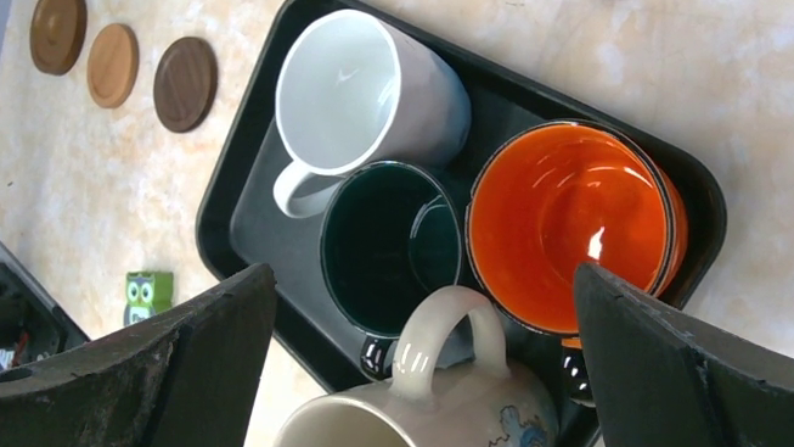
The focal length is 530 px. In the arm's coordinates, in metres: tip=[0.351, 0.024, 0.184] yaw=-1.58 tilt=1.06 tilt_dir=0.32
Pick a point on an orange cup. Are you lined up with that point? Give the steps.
Orange cup: pixel (567, 224)
Spot straight below the gripper: (580, 267)
Gap right in the image: about -0.004 m
Gap up in the image: about 0.024 m
Image right, in the arm's axes = (cos(yaw), sin(yaw)) = (cos(-1.58), sin(-1.58)) = (-0.009, -1.000)
Image up, in the arm's axes = (-sin(yaw), cos(yaw)) = (1.000, -0.009)
Move = gap right * image right + gap up * image up = -0.004 * (-0.009, -1.000) + 0.024 * (1.000, -0.009) = (0.024, 0.004) m
New position = tip + move = (0.351, 0.024) + (0.024, 0.004) = (0.375, 0.028) m
Distance to move = sqrt(0.024^2 + 0.004^2) = 0.024 m
Lined up (within 0.02 m)? 0.024 >= 0.02, so no
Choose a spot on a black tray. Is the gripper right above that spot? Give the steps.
Black tray: pixel (251, 224)
Spot straight below the gripper: (580, 267)
Gap right in the image: about -0.273 m
Gap up in the image: about 0.031 m
Image right, in the arm's axes = (cos(yaw), sin(yaw)) = (cos(-1.58), sin(-1.58)) = (-0.009, -1.000)
Image up, in the arm's axes = (-sin(yaw), cos(yaw)) = (1.000, -0.009)
Move = gap right * image right + gap up * image up = -0.273 * (-0.009, -1.000) + 0.031 * (1.000, -0.009) = (0.033, 0.273) m
New position = tip + move = (0.351, 0.024) + (0.033, 0.273) = (0.384, 0.297) m
Distance to move = sqrt(0.033^2 + 0.273^2) = 0.275 m
Lined up (within 0.02 m)? 0.275 >= 0.02, so no
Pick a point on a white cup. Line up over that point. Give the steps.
White cup: pixel (361, 90)
Spot straight below the gripper: (580, 267)
Gap right in the image: about -0.122 m
Gap up in the image: about 0.109 m
Image right, in the arm's axes = (cos(yaw), sin(yaw)) = (cos(-1.58), sin(-1.58)) = (-0.009, -1.000)
Image up, in the arm's axes = (-sin(yaw), cos(yaw)) = (1.000, -0.009)
Move = gap right * image right + gap up * image up = -0.122 * (-0.009, -1.000) + 0.109 * (1.000, -0.009) = (0.110, 0.121) m
New position = tip + move = (0.351, 0.024) + (0.110, 0.121) = (0.461, 0.145) m
Distance to move = sqrt(0.110^2 + 0.121^2) = 0.164 m
Lined up before moving (within 0.02 m)? 0.164 >= 0.02, so no
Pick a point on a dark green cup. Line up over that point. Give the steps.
Dark green cup: pixel (390, 242)
Spot straight below the gripper: (580, 267)
Gap right in the image: about -0.102 m
Gap up in the image: about 0.014 m
Image right, in the arm's axes = (cos(yaw), sin(yaw)) = (cos(-1.58), sin(-1.58)) = (-0.009, -1.000)
Image up, in the arm's axes = (-sin(yaw), cos(yaw)) = (1.000, -0.009)
Move = gap right * image right + gap up * image up = -0.102 * (-0.009, -1.000) + 0.014 * (1.000, -0.009) = (0.015, 0.102) m
New position = tip + move = (0.351, 0.024) + (0.015, 0.102) = (0.366, 0.126) m
Distance to move = sqrt(0.015^2 + 0.102^2) = 0.103 m
Lined up before moving (within 0.02 m)? 0.103 >= 0.02, so no
